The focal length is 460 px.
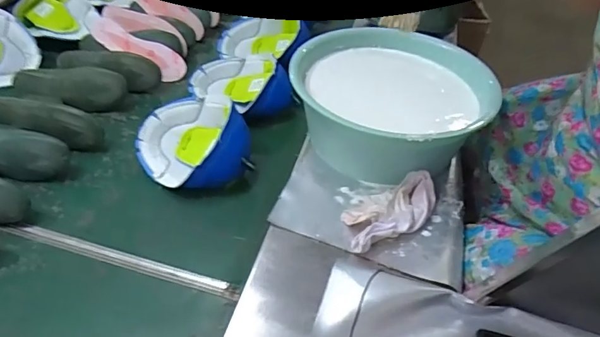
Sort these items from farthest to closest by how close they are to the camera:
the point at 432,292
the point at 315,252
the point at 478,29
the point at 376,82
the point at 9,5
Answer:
the point at 478,29 > the point at 9,5 > the point at 376,82 > the point at 315,252 > the point at 432,292

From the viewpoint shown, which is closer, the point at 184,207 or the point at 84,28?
the point at 184,207

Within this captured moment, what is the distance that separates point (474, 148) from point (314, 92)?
0.295m

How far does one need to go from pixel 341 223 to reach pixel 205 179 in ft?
0.667

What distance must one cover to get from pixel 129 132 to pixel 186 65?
0.684 ft

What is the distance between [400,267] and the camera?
1.894 ft

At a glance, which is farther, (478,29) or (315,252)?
(478,29)

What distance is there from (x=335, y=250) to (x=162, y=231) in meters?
0.239

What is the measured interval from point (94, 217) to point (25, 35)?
0.454 metres

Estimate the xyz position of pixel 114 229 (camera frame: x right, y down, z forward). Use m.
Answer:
(-0.254, 0.083, 0.626)

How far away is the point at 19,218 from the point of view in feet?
2.015

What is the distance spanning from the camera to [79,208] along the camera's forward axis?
2.122ft

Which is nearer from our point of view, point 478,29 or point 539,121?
point 539,121

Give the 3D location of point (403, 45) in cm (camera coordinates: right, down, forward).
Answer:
(17.9, -21.3, 78.9)

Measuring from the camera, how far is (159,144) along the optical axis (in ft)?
2.416

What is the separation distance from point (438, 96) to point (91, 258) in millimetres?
565

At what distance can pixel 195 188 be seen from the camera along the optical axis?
0.677 m

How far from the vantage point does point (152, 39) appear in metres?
0.912

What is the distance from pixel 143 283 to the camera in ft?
1.847

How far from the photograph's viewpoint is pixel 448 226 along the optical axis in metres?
0.632

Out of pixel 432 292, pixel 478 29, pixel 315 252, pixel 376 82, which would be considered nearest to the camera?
pixel 432 292

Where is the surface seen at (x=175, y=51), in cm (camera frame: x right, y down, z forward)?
(-24.8, -23.4, 91.5)

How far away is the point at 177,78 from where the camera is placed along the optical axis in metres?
0.910
